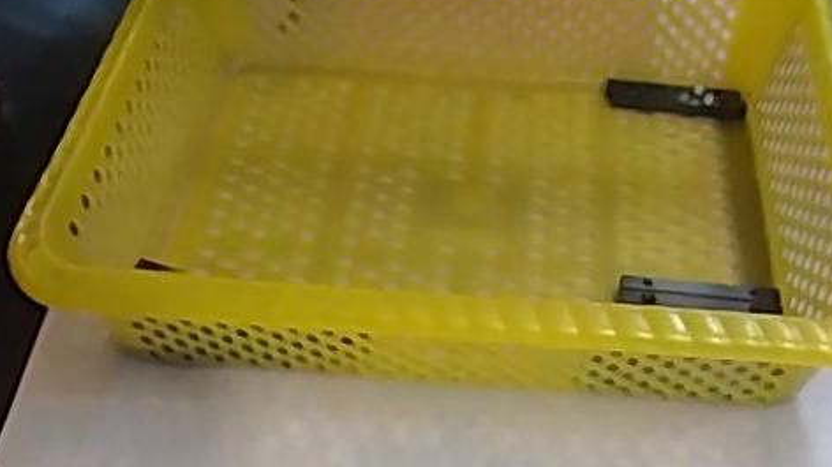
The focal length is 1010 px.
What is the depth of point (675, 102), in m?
0.566
